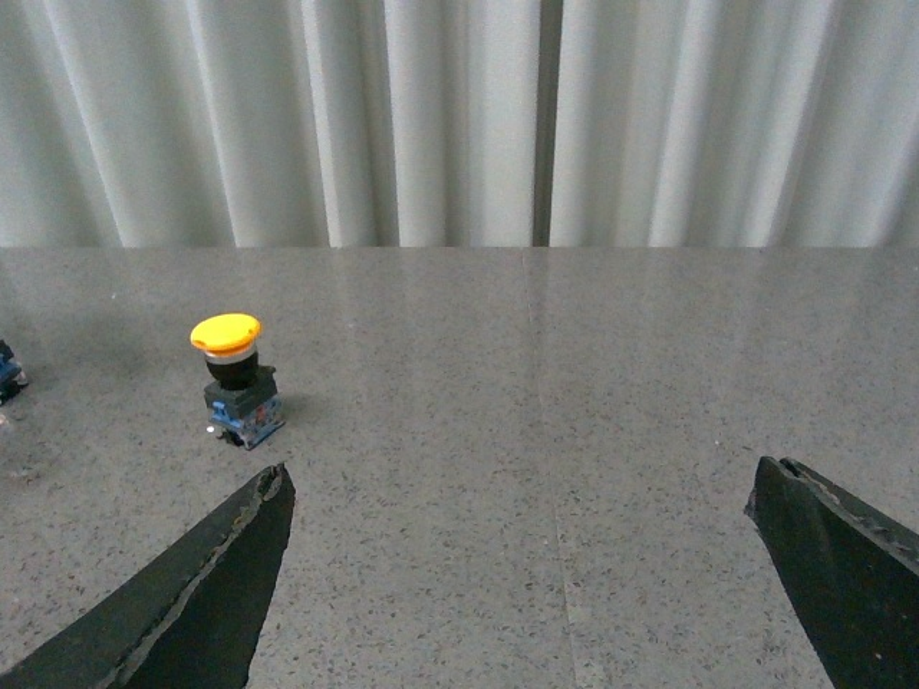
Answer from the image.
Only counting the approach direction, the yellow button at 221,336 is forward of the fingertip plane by 8.1 inches.
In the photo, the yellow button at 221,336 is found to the left of the gripper.
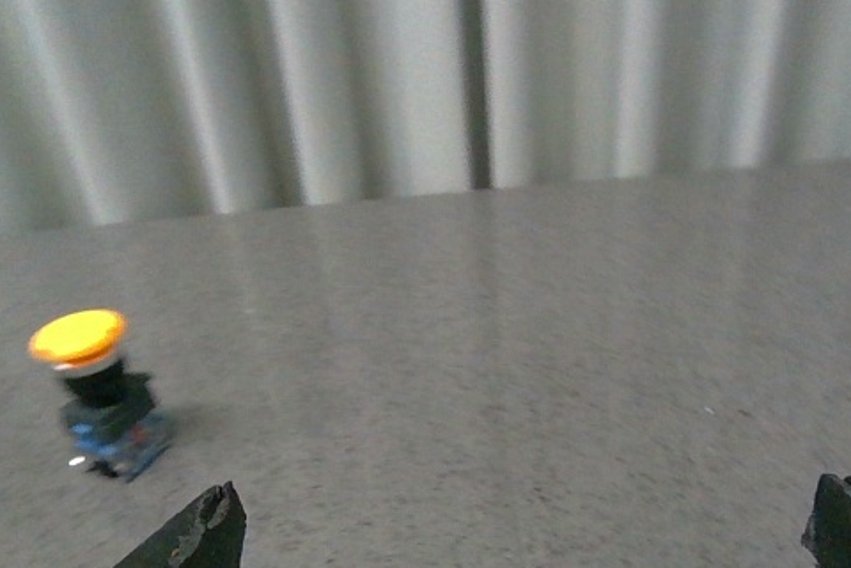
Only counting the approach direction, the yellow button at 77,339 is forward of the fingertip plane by 7.5 inches.
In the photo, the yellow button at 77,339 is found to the left of the gripper.
